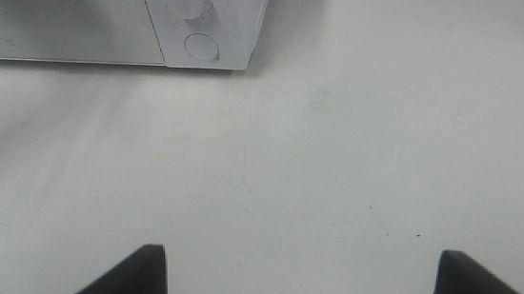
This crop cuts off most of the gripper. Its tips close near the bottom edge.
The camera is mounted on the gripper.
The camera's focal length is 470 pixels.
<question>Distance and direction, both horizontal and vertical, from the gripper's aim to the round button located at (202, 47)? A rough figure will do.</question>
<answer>left by 10 cm, then up by 0 cm</answer>
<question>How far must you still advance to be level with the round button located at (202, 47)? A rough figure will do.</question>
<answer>around 42 cm</answer>
